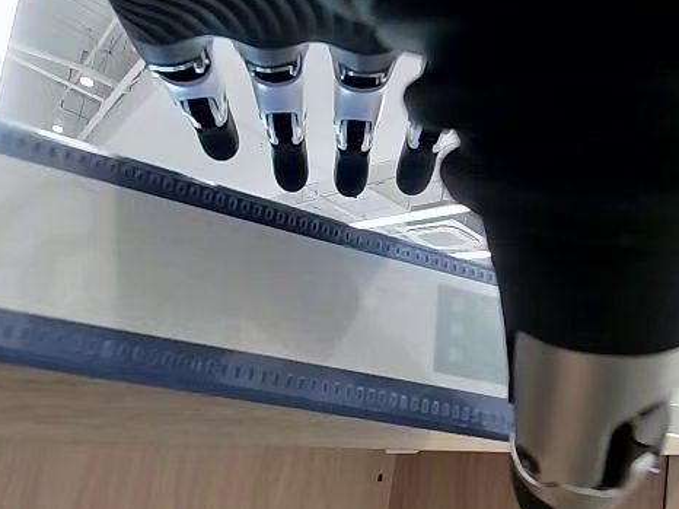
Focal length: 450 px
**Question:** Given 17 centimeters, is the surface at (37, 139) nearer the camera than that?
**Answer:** yes

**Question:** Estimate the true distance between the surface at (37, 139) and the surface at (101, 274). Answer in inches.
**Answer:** 1.1

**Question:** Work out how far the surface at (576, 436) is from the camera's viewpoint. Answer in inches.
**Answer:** 2.9

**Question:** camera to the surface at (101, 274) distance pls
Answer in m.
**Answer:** 0.081

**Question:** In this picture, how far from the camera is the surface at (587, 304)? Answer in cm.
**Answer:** 6.5

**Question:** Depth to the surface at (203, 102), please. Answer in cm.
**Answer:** 15.3

